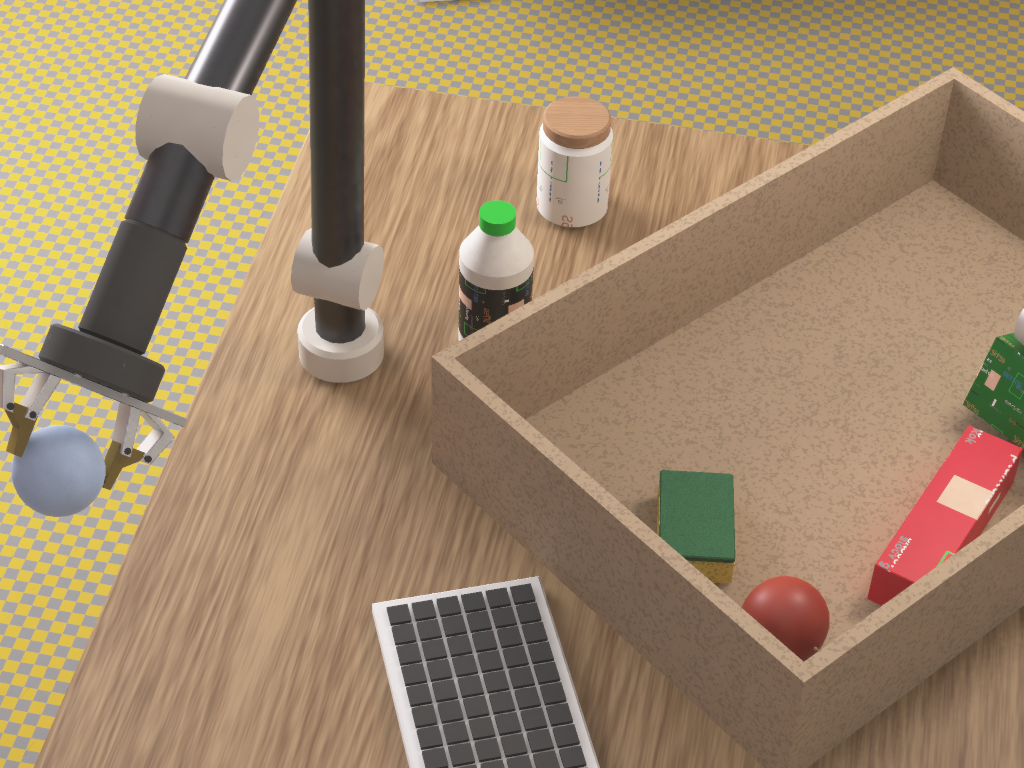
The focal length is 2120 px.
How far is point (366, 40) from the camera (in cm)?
322.1
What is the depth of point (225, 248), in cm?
287.6
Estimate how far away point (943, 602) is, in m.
1.504
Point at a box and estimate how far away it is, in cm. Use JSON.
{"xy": [947, 512], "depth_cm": 162.8}
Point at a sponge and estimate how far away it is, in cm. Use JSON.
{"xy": [699, 520], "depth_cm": 163.0}
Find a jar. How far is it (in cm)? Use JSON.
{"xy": [574, 162], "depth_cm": 186.2}
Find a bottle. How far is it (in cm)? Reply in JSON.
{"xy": [493, 269], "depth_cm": 172.4}
